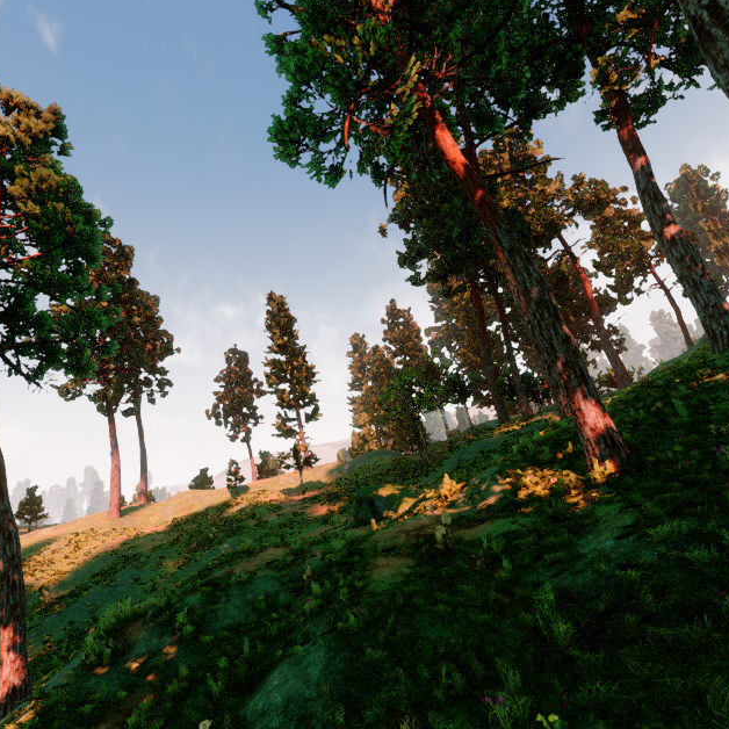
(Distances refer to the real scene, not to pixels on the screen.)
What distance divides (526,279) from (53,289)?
60.5 ft

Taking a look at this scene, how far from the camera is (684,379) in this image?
1049 cm

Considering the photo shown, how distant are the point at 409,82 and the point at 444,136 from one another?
1524 millimetres

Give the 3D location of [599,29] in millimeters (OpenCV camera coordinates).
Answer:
(10702, -15221, 17017)

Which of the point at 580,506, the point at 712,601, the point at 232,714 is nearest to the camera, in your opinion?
the point at 712,601

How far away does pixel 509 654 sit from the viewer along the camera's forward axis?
4.11 metres

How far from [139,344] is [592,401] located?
44.8 m

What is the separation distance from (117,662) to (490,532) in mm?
7809

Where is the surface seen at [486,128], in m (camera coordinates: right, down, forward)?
(4.22, -8.12, 12.84)

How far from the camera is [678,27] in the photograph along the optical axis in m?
16.6

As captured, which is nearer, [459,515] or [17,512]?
[459,515]

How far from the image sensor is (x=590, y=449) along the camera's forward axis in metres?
7.37

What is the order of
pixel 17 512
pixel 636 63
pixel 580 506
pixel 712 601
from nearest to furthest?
pixel 712 601
pixel 580 506
pixel 636 63
pixel 17 512

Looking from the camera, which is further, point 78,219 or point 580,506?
point 78,219

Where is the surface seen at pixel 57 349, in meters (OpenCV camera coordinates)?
(-13.74, -0.64, 16.61)

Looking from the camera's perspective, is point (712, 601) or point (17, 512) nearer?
point (712, 601)

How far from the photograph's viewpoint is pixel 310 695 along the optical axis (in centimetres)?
470

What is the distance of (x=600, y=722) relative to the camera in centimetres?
279

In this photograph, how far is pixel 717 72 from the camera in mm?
5439

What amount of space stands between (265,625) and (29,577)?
80.7ft

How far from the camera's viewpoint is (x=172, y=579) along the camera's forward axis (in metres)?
18.9

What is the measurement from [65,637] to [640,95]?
36.0 meters

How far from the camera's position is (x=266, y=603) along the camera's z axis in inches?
329
